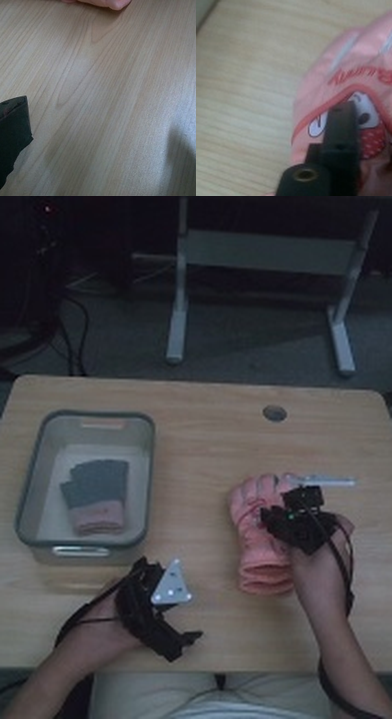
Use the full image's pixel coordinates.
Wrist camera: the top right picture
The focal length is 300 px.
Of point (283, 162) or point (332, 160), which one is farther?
point (283, 162)

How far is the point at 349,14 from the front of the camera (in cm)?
24.5

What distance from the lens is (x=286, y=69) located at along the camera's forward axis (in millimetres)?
235

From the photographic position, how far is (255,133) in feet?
0.706

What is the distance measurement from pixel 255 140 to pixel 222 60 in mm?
80

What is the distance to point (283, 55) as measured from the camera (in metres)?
0.243

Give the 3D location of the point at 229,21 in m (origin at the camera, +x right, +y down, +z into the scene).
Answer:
(-0.054, -0.065, 0.279)

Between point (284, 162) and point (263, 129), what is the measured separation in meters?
0.030

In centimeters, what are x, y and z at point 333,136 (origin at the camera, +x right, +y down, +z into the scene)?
(1.1, 1.1, 8.3)

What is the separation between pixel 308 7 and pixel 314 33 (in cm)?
2.9

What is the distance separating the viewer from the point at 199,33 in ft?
0.924

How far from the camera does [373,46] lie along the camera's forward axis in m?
0.140

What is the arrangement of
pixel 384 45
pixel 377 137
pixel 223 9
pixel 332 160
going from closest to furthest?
1. pixel 332 160
2. pixel 377 137
3. pixel 384 45
4. pixel 223 9

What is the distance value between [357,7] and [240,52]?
0.334 ft

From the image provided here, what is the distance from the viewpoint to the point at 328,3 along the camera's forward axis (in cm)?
25.8

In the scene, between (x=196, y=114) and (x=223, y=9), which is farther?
(x=223, y=9)

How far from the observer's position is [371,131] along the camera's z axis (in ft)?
0.366

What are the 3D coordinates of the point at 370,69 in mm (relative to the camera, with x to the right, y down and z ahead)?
(34, -13, 132)

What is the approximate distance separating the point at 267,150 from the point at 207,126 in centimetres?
5.2

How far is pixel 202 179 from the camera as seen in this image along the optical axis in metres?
0.210

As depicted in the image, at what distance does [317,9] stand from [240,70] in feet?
0.266

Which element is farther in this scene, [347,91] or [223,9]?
[223,9]

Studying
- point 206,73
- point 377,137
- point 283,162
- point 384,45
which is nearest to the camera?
point 377,137
